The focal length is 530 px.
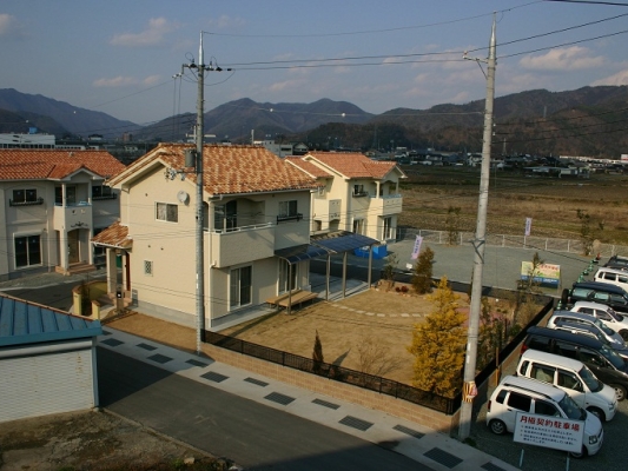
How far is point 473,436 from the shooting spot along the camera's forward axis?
13.5m

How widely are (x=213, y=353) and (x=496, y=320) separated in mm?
10917

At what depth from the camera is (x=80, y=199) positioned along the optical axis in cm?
3024

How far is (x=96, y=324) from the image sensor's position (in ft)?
46.5

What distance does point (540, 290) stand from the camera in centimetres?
2852

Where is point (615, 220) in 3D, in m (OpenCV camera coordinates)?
(31.40, -1.53, 54.44)

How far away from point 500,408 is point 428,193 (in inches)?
2502

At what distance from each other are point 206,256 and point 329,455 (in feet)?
34.6

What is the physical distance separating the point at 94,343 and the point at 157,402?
2.42 metres

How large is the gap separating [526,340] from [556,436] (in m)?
6.32

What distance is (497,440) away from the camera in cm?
1341

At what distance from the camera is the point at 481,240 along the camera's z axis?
1249 centimetres

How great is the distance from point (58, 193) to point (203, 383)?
18.3 meters

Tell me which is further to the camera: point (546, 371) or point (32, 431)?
point (546, 371)

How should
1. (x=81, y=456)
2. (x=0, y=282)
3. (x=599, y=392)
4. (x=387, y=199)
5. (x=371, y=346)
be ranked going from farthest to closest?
(x=387, y=199) > (x=0, y=282) > (x=371, y=346) > (x=599, y=392) > (x=81, y=456)

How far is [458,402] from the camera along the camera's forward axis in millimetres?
14038

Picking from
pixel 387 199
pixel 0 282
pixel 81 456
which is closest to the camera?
pixel 81 456

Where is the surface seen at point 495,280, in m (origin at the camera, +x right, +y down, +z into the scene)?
(10.38, 2.59, 30.04)

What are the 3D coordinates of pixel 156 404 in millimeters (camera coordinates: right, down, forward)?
(-4385, 4699, 14782)

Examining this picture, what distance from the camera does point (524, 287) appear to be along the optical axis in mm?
26691

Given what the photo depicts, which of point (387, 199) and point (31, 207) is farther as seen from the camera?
point (387, 199)

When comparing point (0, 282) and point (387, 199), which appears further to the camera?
point (387, 199)

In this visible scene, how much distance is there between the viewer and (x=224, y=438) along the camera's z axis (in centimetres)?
1294
